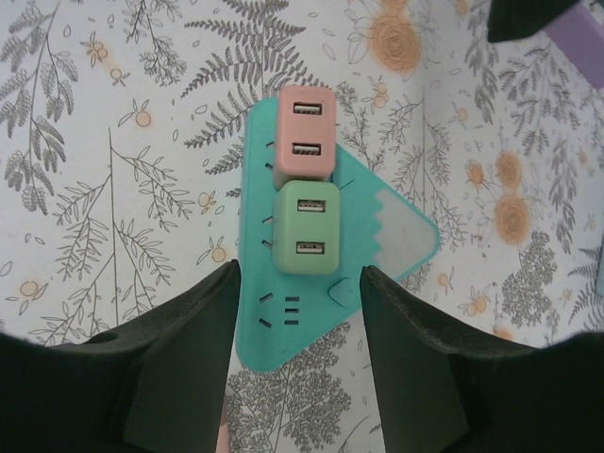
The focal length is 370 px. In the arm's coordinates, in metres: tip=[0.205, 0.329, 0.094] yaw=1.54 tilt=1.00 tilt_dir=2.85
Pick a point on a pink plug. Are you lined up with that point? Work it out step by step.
Pink plug: pixel (305, 142)
Where the gripper would land if lowered straight down: (292, 271)
Offset right in the picture: about 0.004 m
Offset up in the picture: about 0.055 m
Picture right, in the arm's axes = (cos(yaw), sin(yaw)) = (cos(1.54), sin(1.54)) = (0.031, 1.000)
Picture up, in the arm's axes = (-sin(yaw), cos(yaw)) = (-1.000, 0.031)
Move = offset right * picture right + offset up * picture up = 0.004 * (0.031, 1.000) + 0.055 * (-1.000, 0.031) = (-0.055, 0.006) m
New position = tip + move = (0.205, 0.329) + (-0.055, 0.006) = (0.150, 0.335) m
Distance to move = sqrt((-0.055)^2 + 0.006^2) = 0.055 m
Lined up (within 0.02 m)? 0.055 >= 0.02, so no
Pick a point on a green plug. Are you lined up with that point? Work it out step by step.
Green plug: pixel (307, 205)
Where the gripper would land if lowered straight down: (292, 271)
Offset right in the picture: about 0.006 m
Offset up in the picture: about 0.028 m
Picture right, in the arm's axes = (cos(yaw), sin(yaw)) = (cos(1.54), sin(1.54)) = (0.031, 1.000)
Picture up, in the arm's axes = (-sin(yaw), cos(yaw)) = (-1.000, 0.031)
Move = offset right * picture right + offset up * picture up = 0.006 * (0.031, 1.000) + 0.028 * (-1.000, 0.031) = (-0.028, 0.007) m
New position = tip + move = (0.205, 0.329) + (-0.028, 0.007) = (0.177, 0.336) m
Distance to move = sqrt((-0.028)^2 + 0.007^2) = 0.029 m
Lined up (within 0.02 m)? 0.029 >= 0.02, so no
